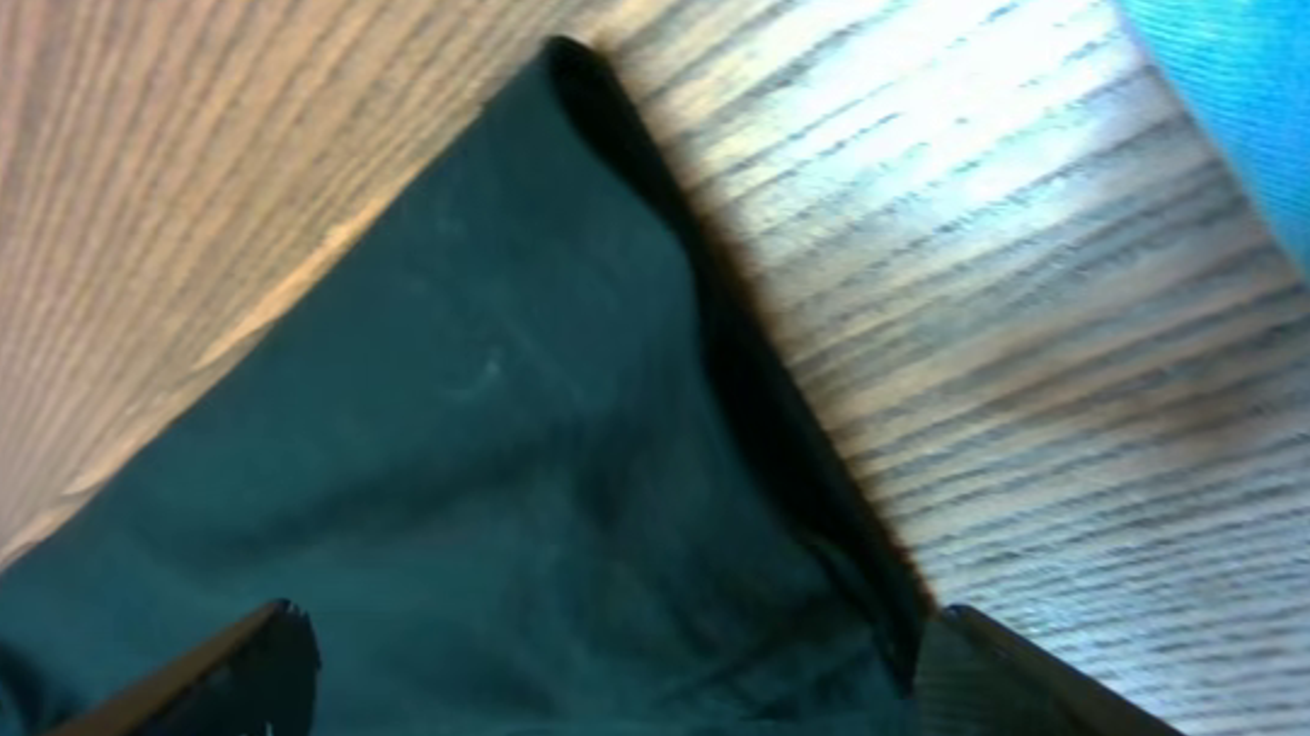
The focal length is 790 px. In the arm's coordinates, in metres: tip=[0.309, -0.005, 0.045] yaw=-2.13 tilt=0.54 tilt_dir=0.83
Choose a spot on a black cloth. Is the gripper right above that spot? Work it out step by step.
Black cloth: pixel (507, 461)
Where the gripper would land: (722, 524)
Offset right in the image ≈ -0.055 m
Offset up in the image ≈ -0.011 m, ignoring height (the point only appears above the landing spot because of the viewpoint)
Image right, in the arm's axes = (cos(yaw), sin(yaw)) = (cos(-2.13), sin(-2.13)) = (-0.531, -0.848)
Image up, in the arm's axes = (-sin(yaw), cos(yaw)) = (0.848, -0.531)
Move = offset right × image right + offset up × image up = -0.055 × (-0.531, -0.848) + (-0.011) × (0.848, -0.531) = (0.020, 0.052) m
Goal = tip + move = (0.309, -0.005) + (0.020, 0.052) = (0.329, 0.047) m
Length of the move = √(0.020² + 0.052²) = 0.056 m
Lined up (within 0.02 m)? 0.056 ≥ 0.02, so no
